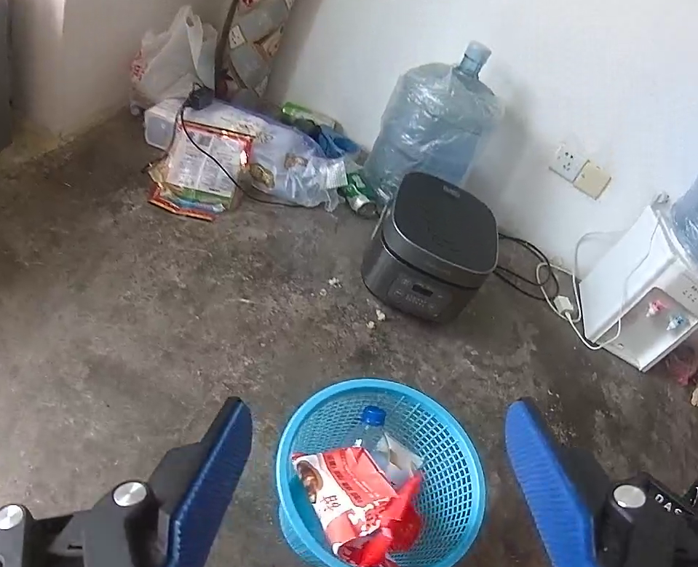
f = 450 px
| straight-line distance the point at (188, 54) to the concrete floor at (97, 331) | 748mm |
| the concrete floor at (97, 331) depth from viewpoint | 668mm |
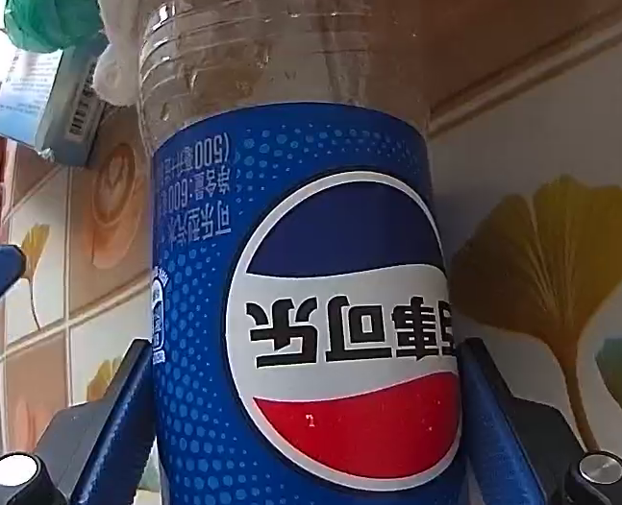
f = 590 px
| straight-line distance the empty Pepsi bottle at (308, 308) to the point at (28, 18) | 218mm |
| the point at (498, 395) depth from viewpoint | 97mm |
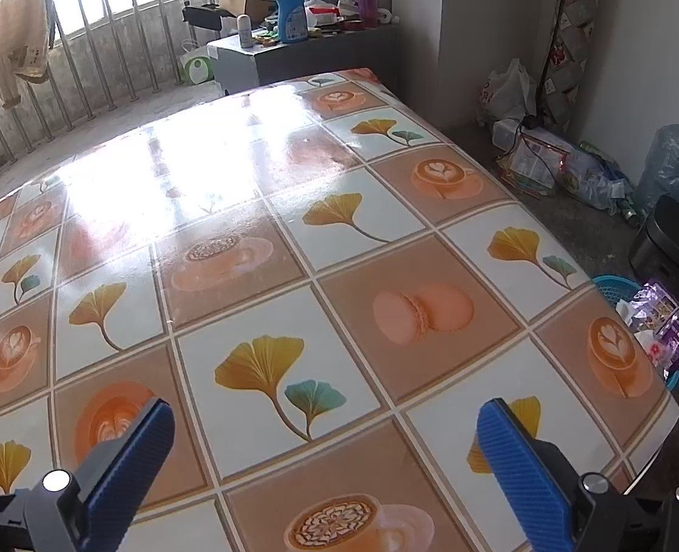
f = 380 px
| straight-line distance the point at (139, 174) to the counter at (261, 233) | 182mm |
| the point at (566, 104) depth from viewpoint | 1179mm |
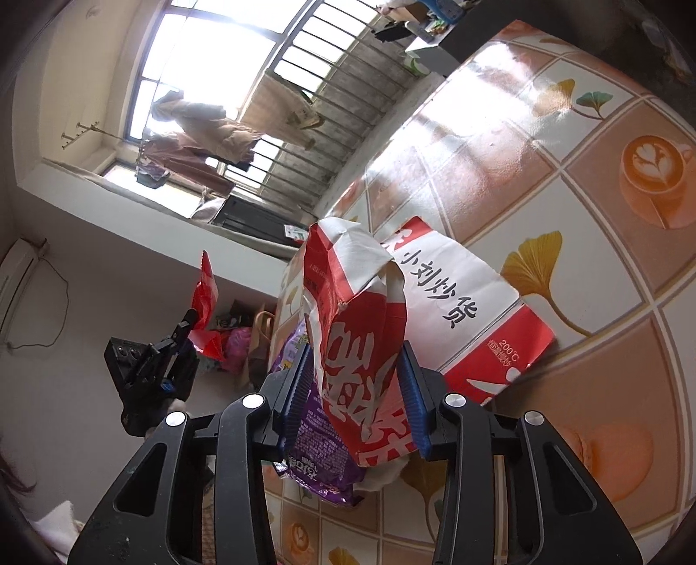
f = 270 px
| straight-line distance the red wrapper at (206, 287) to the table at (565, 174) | 334mm |
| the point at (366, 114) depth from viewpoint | 1918mm |
